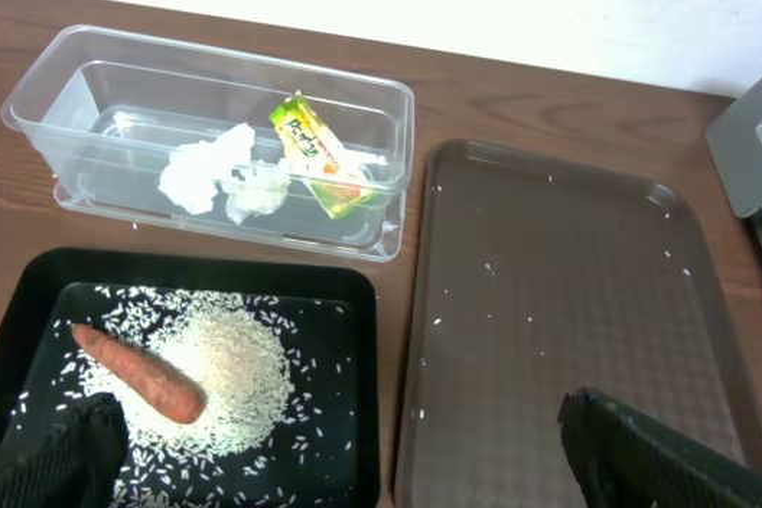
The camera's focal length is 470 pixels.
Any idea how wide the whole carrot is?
0.025 m
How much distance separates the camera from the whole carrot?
0.333 m
